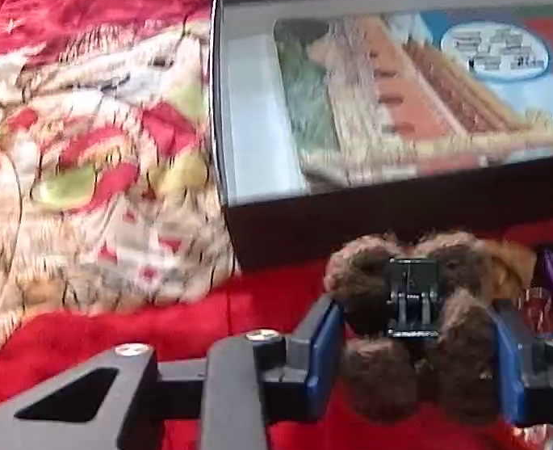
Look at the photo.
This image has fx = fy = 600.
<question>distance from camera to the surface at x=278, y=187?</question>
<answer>290 mm.</answer>
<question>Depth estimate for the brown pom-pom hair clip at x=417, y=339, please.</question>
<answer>136 mm.</answer>
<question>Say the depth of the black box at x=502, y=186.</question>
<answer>239 mm.</answer>
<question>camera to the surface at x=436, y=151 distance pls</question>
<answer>296 mm.</answer>
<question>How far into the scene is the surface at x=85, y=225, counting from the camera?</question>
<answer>286 mm.</answer>
